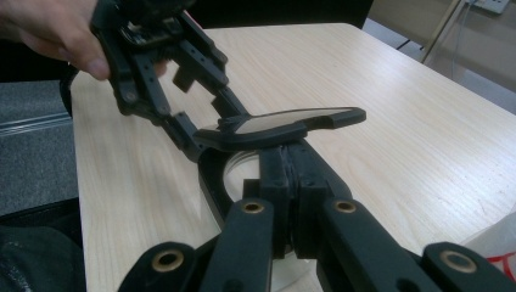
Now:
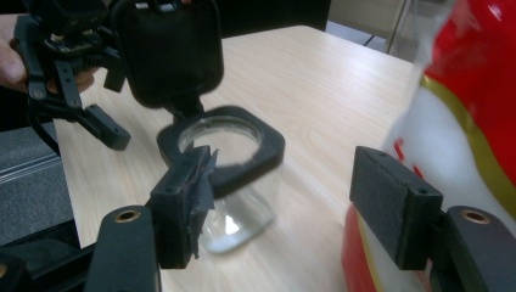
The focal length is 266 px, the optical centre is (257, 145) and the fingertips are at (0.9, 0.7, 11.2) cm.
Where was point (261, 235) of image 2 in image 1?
[291, 284]
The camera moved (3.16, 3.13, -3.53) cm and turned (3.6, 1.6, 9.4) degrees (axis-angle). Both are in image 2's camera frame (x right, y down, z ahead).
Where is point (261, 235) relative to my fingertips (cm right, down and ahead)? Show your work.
In image 1: (291, 284)
Lens distortion: small
With the camera's turn undone = (291, 284) rotated by (-3.6, -1.6, -9.4) degrees = (309, 298)
Shift in y = 298 - 235 = 63 px
Pixels from centre = 298 - 145 = 153 px
Depth = (focal length * move down - pixels from centre * move ahead) / shift = (266 * 3.13 - 153 * (-3.53)) / 63 = (832.58 - (-540.09)) / 63 = 1372.67 / 63 = 21.8 cm
Right of the camera = (x - centre x) * depth / focal length = (261 - 257) * 21.8 / 266 = 0.3 cm
Down from the camera = (y - centre y) * depth / focal length = (235 - 145) * 21.8 / 266 = 7.4 cm
Offset = (right, down, depth) - fingertips = (0.3, 7.4, 21.8) - (0.9, 0.7, 11.2) = (-0.6, 6.7, 10.6) cm
Between the fingers? no
